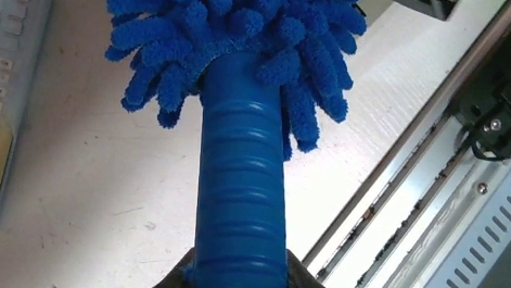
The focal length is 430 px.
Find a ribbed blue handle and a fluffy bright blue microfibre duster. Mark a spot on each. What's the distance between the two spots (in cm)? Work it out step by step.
Ribbed blue handle: pixel (239, 275), depth ≈ 11.0 cm
Fluffy bright blue microfibre duster: pixel (191, 4), depth ≈ 12.5 cm
Offset across the image ≈ 7.8 cm
Depth offset = 12.5 − 11.0 = 1.5 cm
Straight-line distance = √(offset across the image² + depth offset²) = √(7.8² + 1.5²) = 7.9 cm
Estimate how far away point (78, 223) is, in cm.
28.2
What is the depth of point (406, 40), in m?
0.333
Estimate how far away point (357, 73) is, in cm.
32.5
